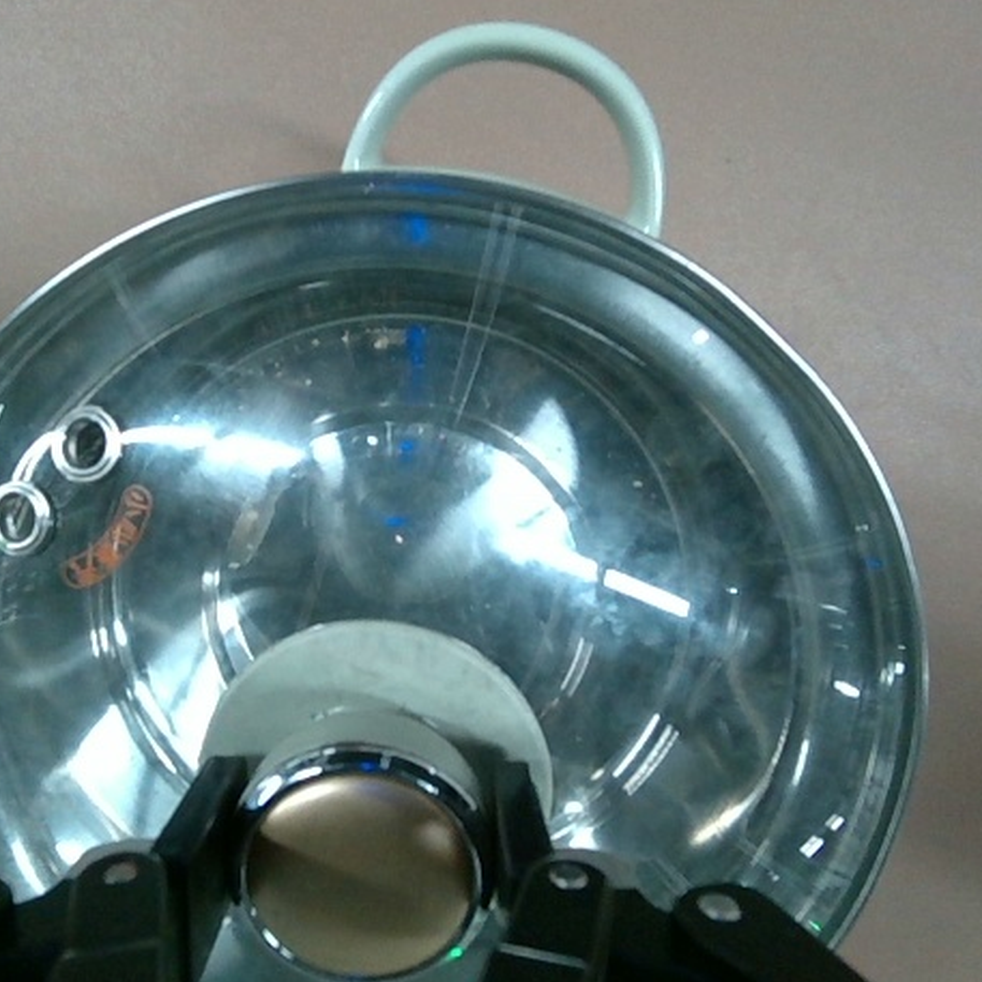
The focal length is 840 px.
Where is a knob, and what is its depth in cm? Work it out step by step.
Position in the image: (362, 851)
Opposite edges: (342, 622), (429, 965)
Size in the image = √((429 - 342)² + (965 - 622)²) = 354 px
True size ≈ 5.8 cm
Depth = focal length · true size / size in the image = 840 · 5.8 / 354 = 13.8 cm
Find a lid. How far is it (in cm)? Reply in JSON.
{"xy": [437, 510], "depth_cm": 18.3}
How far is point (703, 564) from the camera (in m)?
0.182
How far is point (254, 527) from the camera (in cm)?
18.5
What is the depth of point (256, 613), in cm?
18.7
